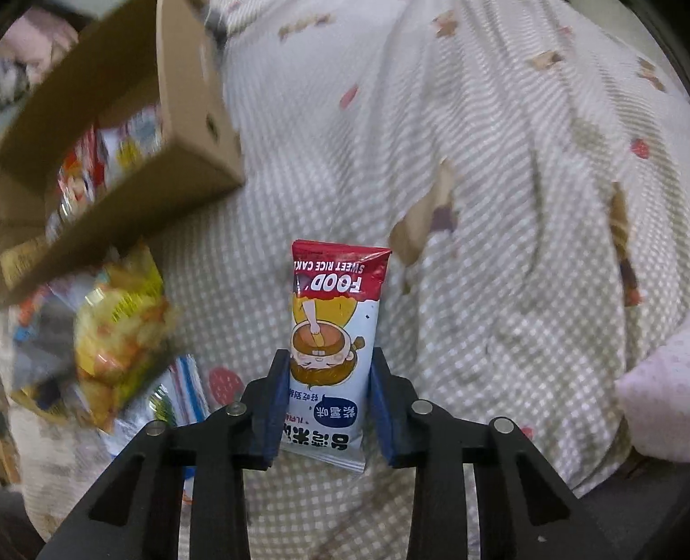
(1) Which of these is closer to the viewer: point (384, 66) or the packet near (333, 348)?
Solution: the packet near (333, 348)
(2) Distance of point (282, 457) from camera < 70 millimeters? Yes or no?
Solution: no
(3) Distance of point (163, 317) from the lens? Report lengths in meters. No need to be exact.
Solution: 0.10 meters
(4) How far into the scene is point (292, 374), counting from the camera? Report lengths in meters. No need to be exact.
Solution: 0.11 meters
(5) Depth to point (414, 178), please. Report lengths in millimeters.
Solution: 140 millimeters
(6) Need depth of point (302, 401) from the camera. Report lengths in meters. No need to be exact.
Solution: 0.10 meters
